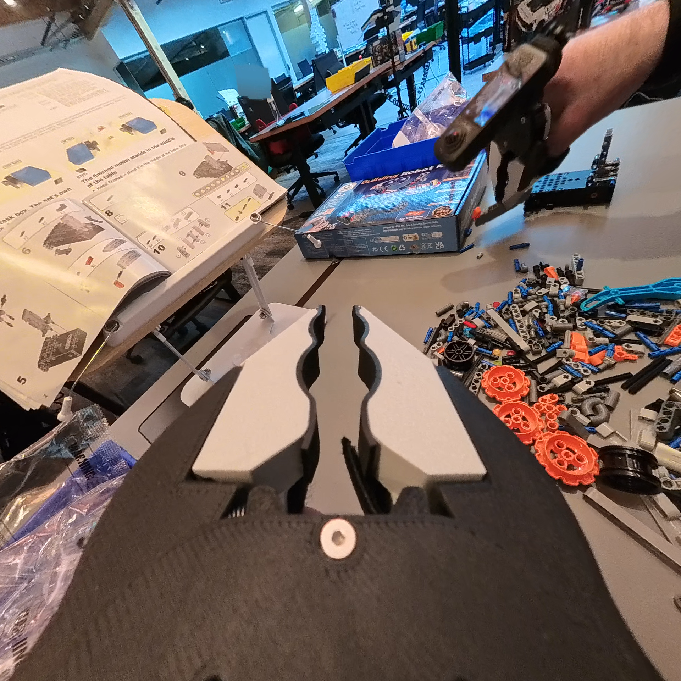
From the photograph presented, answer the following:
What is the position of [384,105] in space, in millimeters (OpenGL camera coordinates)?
(657, 3488, -4248)

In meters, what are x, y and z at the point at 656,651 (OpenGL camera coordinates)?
(0.171, -0.168, -0.155)

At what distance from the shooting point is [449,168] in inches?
12.54

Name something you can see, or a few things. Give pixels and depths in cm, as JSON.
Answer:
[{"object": "box", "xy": [387, 214], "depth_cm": 48.9}, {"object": "blue bin", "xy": [383, 154], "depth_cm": 60.6}, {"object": "booklet stand", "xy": [258, 331], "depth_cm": 48.6}, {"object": "open instruction booklet", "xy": [110, 206], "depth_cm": 30.7}]

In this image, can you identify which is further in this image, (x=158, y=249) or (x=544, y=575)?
(x=158, y=249)

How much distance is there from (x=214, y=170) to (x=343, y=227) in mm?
232

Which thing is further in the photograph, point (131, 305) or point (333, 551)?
point (131, 305)

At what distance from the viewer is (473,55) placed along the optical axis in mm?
4219

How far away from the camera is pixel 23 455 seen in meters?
0.23

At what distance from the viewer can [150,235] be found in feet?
1.01

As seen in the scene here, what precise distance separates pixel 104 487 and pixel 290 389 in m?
0.27

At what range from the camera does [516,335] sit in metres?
0.30

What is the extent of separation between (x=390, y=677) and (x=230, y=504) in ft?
0.12

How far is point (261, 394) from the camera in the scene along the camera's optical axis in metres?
0.08

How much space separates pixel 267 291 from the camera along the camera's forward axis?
58.7 cm

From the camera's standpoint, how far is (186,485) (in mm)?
61

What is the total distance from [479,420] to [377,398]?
0.089 ft

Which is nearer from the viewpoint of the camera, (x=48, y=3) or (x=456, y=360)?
(x=456, y=360)
